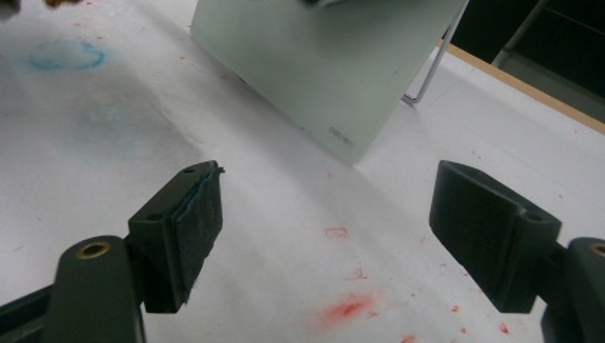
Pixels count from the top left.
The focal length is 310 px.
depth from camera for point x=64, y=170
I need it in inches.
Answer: Approx. 6.8 in
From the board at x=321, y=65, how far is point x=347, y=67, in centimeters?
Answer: Approx. 2.1 cm
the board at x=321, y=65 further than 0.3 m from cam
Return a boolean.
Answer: False
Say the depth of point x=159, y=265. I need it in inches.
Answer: Approx. 2.6 in
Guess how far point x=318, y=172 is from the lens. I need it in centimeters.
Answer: Approx. 21.4 cm
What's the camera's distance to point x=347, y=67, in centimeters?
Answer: Approx. 21.3 cm
